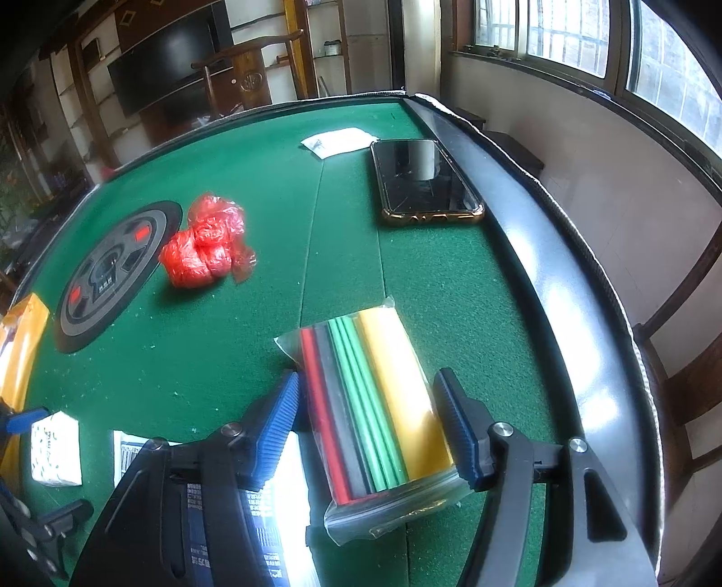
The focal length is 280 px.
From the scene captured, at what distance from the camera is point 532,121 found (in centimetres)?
80.1

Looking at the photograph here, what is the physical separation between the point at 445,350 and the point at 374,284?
0.211 feet

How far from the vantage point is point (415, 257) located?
199 mm

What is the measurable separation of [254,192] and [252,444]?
279 millimetres

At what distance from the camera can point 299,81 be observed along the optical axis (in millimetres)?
1561

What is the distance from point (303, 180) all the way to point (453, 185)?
156 millimetres

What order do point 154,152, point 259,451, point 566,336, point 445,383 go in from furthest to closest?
point 154,152 → point 566,336 → point 445,383 → point 259,451

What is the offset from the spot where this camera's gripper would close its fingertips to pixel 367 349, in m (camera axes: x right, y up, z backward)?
(0.002, 0.016, -0.003)

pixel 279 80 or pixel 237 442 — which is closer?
pixel 237 442

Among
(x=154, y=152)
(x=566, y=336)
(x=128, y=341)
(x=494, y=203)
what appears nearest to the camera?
(x=566, y=336)

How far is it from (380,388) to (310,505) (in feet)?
0.221

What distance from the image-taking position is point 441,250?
20.1 cm

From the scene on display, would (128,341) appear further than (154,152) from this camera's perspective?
No

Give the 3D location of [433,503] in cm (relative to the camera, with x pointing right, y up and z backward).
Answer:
(3.2, -8.9, -10.0)

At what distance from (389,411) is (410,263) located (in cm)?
11.6

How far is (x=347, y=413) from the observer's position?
110 mm

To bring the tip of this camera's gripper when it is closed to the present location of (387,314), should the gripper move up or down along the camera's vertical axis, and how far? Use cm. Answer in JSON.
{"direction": "up", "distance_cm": 3.2}

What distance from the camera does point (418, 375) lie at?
0.395ft

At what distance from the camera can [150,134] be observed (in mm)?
1659

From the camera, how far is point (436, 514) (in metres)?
0.100

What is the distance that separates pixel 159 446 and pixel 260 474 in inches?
1.36

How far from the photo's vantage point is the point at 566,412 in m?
0.119

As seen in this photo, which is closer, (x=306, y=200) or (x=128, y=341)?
(x=128, y=341)

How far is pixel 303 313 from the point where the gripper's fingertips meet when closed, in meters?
0.068

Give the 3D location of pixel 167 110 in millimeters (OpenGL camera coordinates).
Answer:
(-1698, 1704, -1528)

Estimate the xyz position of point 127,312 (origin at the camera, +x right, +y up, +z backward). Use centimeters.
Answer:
(-21.7, -0.6, -19.1)

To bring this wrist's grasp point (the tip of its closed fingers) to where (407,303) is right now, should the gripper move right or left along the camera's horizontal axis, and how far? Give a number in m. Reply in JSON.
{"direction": "right", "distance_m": 0.028}
